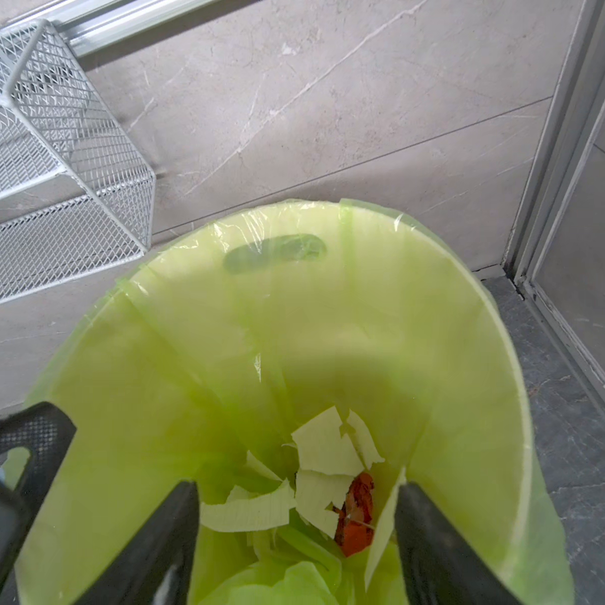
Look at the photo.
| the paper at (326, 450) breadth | 2 inches |
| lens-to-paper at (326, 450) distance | 14 inches |
